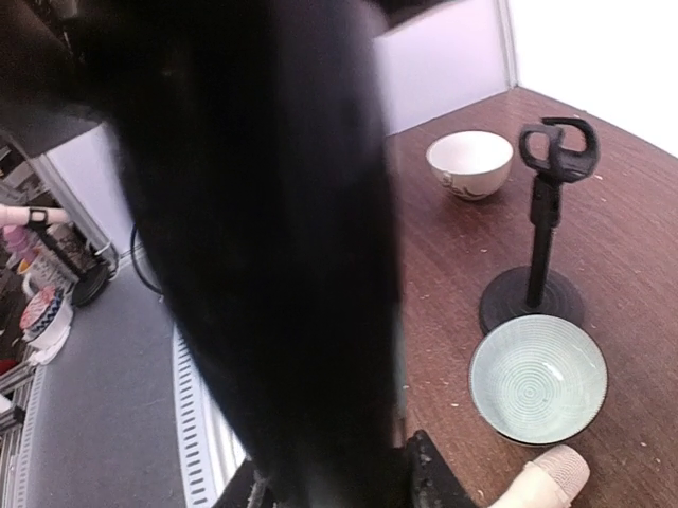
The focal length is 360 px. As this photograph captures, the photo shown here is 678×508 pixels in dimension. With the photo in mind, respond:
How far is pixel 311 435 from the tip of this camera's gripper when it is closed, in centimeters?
4.5

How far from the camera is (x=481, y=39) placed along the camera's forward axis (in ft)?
2.245

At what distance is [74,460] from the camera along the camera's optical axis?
33.7 centimetres

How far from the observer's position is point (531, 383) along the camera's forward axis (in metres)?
0.264

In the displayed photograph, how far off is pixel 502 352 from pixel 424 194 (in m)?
0.303

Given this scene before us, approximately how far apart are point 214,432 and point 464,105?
0.813m

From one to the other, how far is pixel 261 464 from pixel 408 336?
0.319 m

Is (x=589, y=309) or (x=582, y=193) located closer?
(x=589, y=309)

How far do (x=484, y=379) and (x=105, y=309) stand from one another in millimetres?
636

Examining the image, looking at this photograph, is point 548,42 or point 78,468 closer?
point 78,468

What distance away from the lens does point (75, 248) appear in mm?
637

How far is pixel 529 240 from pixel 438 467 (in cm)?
39.2

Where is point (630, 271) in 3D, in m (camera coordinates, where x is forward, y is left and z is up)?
(0.316, -0.323, -0.022)

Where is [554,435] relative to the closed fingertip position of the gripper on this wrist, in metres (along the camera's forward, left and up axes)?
(0.114, -0.151, -0.079)

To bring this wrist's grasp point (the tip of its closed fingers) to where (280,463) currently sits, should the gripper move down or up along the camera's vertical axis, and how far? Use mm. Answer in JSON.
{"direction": "up", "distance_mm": 16}

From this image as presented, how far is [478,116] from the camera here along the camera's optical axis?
0.656 m

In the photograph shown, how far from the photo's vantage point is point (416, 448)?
0.076 meters

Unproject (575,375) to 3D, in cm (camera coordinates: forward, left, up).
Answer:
(23.7, -18.7, -10.0)

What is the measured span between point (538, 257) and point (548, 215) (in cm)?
5.0

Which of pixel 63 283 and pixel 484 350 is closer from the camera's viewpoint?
pixel 484 350

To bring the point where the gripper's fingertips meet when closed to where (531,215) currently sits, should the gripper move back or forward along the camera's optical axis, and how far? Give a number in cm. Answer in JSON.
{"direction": "forward", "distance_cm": 15.5}

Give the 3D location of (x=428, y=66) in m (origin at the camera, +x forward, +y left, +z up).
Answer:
(0.689, -0.181, 0.400)

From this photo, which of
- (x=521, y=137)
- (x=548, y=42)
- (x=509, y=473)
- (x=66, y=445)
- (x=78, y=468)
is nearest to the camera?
(x=521, y=137)

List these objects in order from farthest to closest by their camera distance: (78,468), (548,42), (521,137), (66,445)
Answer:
1. (548,42)
2. (66,445)
3. (78,468)
4. (521,137)

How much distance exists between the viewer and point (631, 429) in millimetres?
212

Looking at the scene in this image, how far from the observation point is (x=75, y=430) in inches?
14.80

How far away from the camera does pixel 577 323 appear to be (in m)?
0.301
